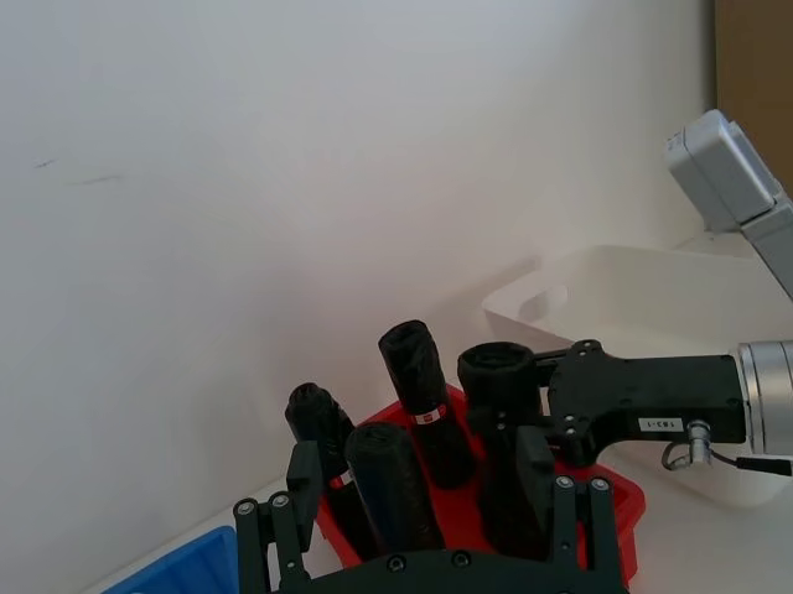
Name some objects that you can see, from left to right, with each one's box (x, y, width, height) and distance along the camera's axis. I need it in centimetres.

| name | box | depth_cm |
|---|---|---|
| blue plastic bin | [104, 526, 135, 68] | 38.3 |
| red plastic bin | [317, 386, 329, 199] | 42.6 |
| white plastic bin | [483, 246, 310, 260] | 57.7 |
| brown cardboard box | [715, 0, 78, 196] | 68.5 |

